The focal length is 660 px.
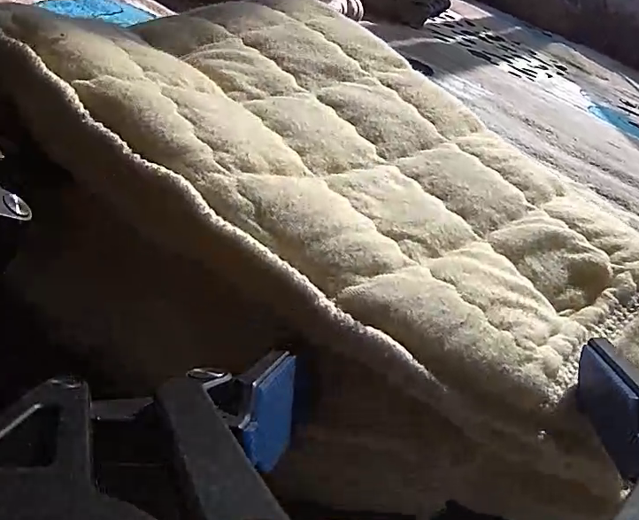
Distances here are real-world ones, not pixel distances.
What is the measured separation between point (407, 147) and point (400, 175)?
14 millimetres

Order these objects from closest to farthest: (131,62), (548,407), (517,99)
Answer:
1. (548,407)
2. (131,62)
3. (517,99)

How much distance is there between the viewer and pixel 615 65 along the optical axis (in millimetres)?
1143

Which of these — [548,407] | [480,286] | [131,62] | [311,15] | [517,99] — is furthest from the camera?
[517,99]

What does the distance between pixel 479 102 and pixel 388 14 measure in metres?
0.312

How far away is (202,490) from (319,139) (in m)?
0.114

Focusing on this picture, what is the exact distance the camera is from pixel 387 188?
0.543 ft

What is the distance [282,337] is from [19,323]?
9.0cm

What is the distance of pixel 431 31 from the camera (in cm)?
78.4

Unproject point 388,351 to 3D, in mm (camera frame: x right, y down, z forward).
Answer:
(13, 18, 128)

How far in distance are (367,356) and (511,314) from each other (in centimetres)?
3.5

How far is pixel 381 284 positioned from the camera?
0.449 feet

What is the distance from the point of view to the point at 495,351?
0.427 feet

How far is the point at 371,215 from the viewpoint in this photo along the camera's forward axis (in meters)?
0.155

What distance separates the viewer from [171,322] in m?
0.147

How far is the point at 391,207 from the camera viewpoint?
0.160 meters

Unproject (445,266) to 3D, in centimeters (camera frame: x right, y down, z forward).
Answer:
(2.9, 0.2, 14.9)

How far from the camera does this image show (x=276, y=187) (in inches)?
5.77

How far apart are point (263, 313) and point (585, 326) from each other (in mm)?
76

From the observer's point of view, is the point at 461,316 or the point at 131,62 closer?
the point at 461,316

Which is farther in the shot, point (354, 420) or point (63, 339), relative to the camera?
point (63, 339)

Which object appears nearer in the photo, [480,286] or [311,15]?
[480,286]

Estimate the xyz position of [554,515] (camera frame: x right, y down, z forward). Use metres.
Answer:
(0.048, 0.056, 0.128)
